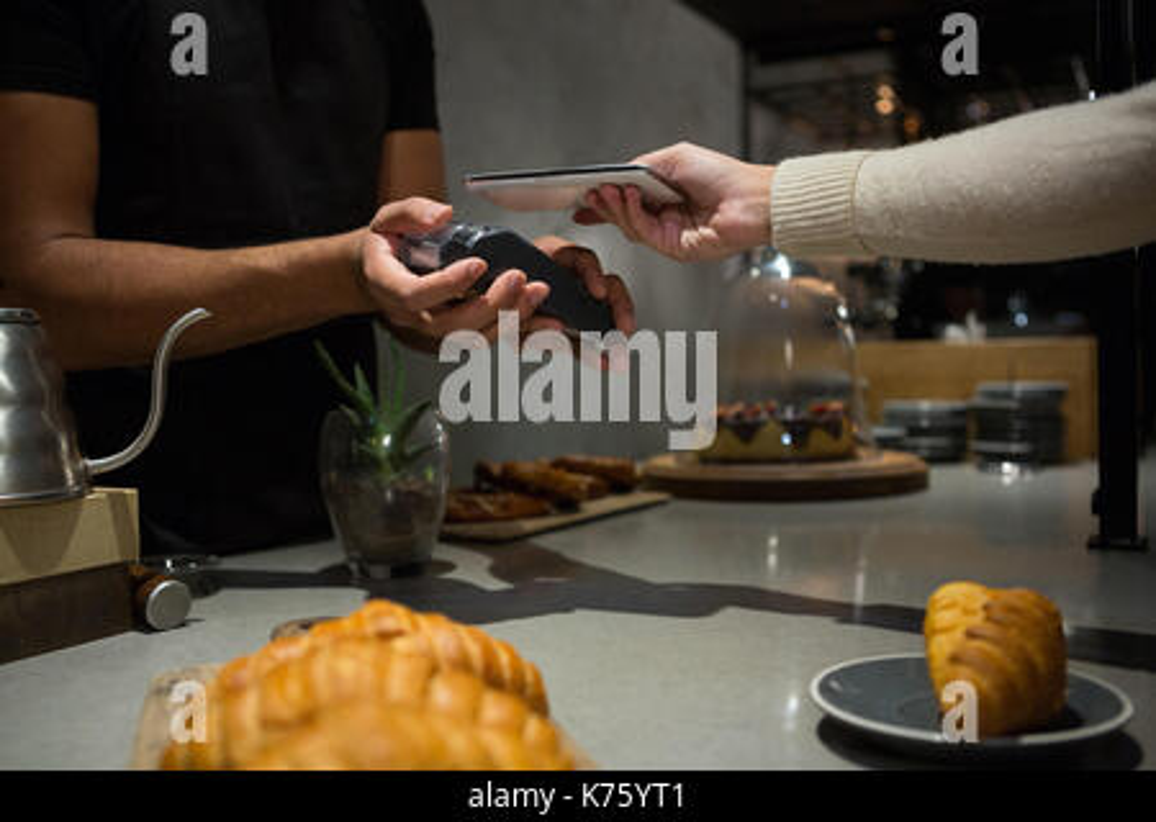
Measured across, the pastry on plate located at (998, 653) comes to 7.5cm.
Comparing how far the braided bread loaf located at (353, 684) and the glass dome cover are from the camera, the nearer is the braided bread loaf.
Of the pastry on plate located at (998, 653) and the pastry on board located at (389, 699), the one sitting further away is the pastry on plate.
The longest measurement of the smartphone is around 15.2cm.
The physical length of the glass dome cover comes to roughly 28.7cm.
